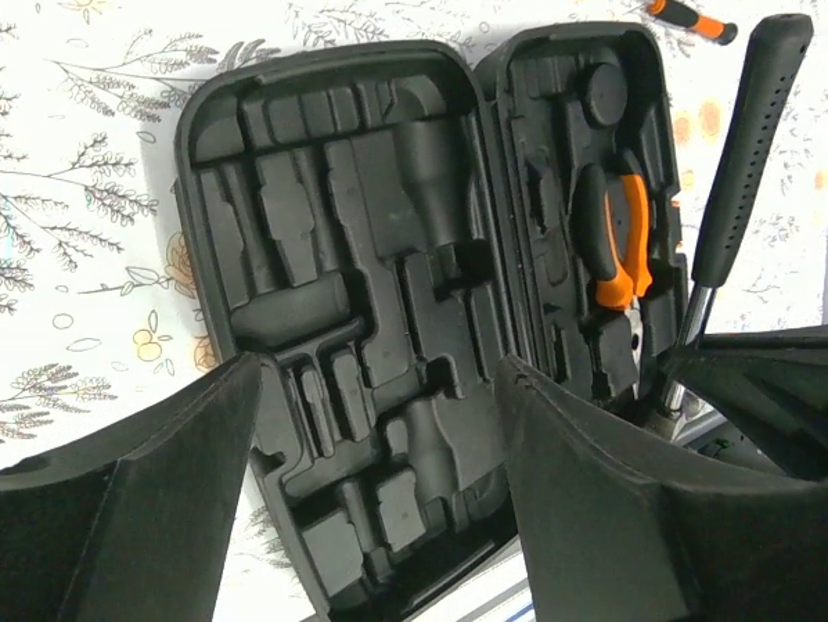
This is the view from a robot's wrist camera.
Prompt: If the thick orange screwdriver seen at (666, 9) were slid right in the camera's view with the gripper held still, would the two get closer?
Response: No

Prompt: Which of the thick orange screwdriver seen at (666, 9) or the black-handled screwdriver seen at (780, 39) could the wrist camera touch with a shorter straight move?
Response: The black-handled screwdriver

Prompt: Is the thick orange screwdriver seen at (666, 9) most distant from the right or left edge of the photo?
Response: Left

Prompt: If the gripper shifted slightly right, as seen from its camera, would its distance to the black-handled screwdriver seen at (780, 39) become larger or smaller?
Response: Smaller

